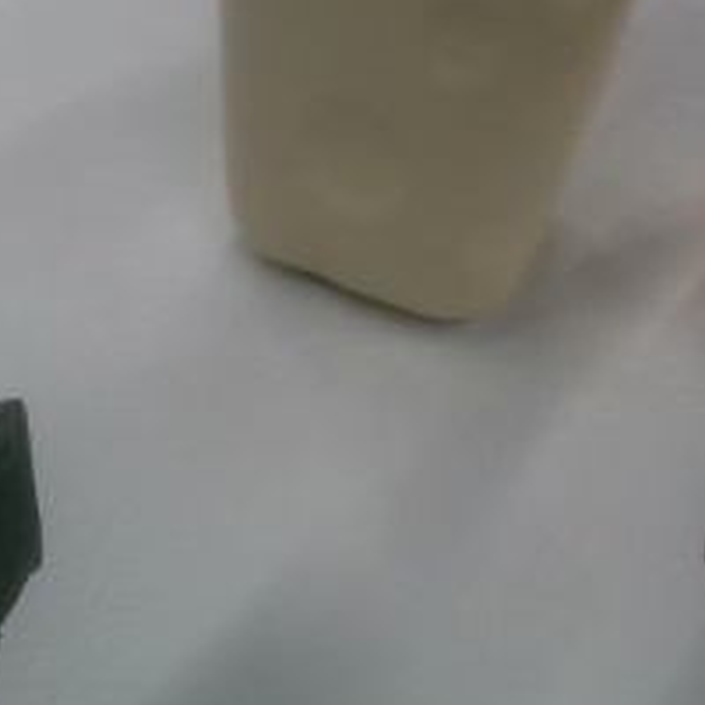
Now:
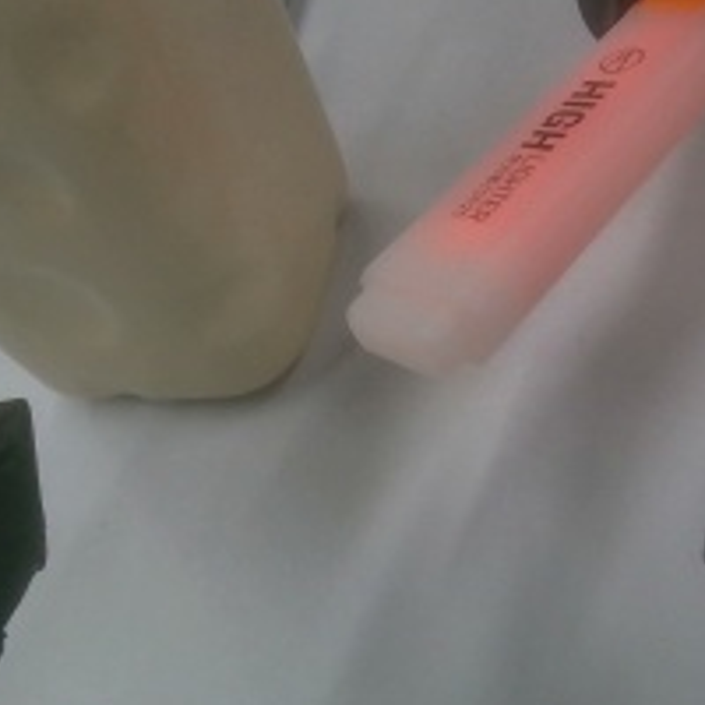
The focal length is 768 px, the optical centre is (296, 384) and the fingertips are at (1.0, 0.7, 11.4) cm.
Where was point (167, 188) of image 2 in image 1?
[549, 102]
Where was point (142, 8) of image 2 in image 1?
out of view
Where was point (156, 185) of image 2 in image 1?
[547, 94]
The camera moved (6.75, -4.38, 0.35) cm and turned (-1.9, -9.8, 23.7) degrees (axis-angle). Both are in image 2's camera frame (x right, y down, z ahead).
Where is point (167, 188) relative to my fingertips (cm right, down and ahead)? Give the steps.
Match in image 1: (549, 102)
Lens distortion: small
With the camera's turn undone = (549, 102) rotated by (1.9, 9.8, -23.7) degrees = (550, -57)
Disparity in x = 550 - 167 = 383 px
Pixels from centre = 550 - 296 = 254 px
Depth = (focal length * move right - pixels from centre * move ahead) / disparity = (768 * 6.75 - 254 * 0.35) / 383 = (5184 - 88.9) / 383 = 5095.1 / 383 = 13.3 cm
Right of the camera = (x - centre x) * depth / focal length = (167 - 296) * 13.3 / 768 = -2.2 cm
Down from the camera = (y - centre y) * depth / focal length = (188 - 384) * 13.3 / 768 = -3.4 cm
Offset = (right, down, depth) - fingertips = (-2.2, -3.4, 13.3) - (1.0, 0.7, 11.4) = (-3.2, -4.1, 1.9) cm
Between the fingers? no
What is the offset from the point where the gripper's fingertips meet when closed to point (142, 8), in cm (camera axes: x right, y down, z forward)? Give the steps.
Match in image 1: out of view, so can't triangulate
Estimated depth ~ 12.0 cm
Right of the camera = (x - centre x) * depth / focal length = (142 - 296) * 12.0 / 768 = -2.4 cm
Down from the camera = (y - centre y) * depth / focal length = (8 - 384) * 12.0 / 768 = -5.9 cm
Offset = (right, down, depth) - fingertips = (-2.4, -5.9, 12.0) - (1.0, 0.7, 11.4) = (-3.4, -6.6, 0.6) cm
Between the fingers? no
